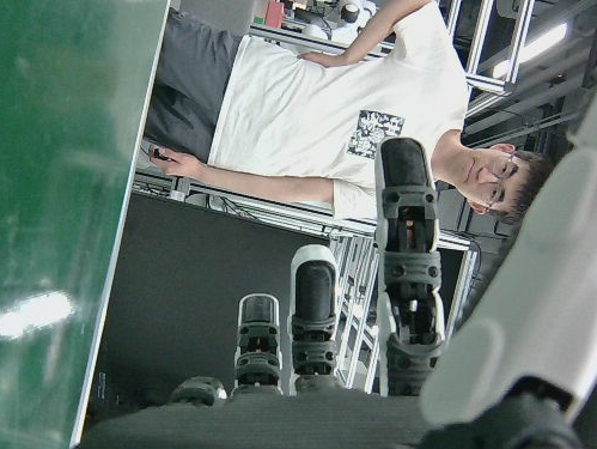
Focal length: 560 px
How far from the camera would you say point column 17, row 223 is in centimetres? A rough figure will do. Say it as you would aloud.
fourteen centimetres
Is point column 525, row 226 at a shallower depth than point column 236, row 113? Answer yes or no.
yes
Camera distance of point column 188, row 389 in centimetres? A rough figure will do. Say it as you would aloud.
seventeen centimetres
Find the real distance, not the image one, between point column 590, row 362 and point column 236, row 113. Report lengths in centimetres. A rough figure will do. Say it as you would aloud.
one hundred forty-two centimetres
Camera-to-point column 309, row 123 range in centimetres? A rough figure will do. Say it as you would aloud.
one hundred forty-four centimetres
At what distance from the camera does point column 590, row 362 appear in centimetres? A rough figure will do. Say it as you would aloud.
seven centimetres
What depth would a depth sensor at the camera report for point column 213, row 83 in centimetres? A rough figure will do. Say it as you would aloud.
one hundred forty-two centimetres
How far apart, point to point, are point column 525, row 226 and point column 309, row 123 in centimetres? A rough figure will do. Say it as you would aloud.
one hundred thirty-nine centimetres
